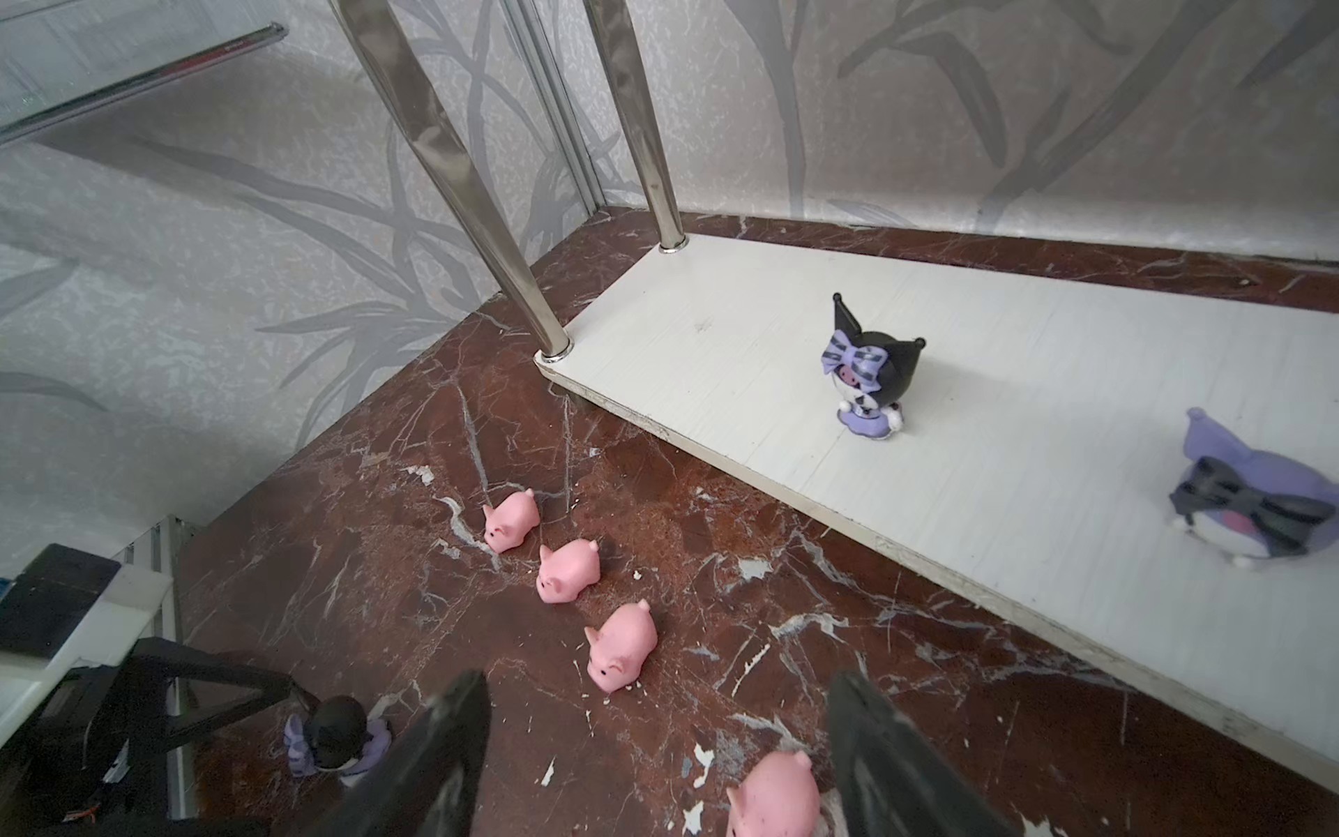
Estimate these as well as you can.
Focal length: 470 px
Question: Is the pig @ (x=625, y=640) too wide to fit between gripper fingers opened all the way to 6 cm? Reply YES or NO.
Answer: NO.

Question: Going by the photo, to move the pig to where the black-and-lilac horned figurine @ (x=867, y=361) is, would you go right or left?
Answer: Right.

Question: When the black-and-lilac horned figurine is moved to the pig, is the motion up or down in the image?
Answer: Down.

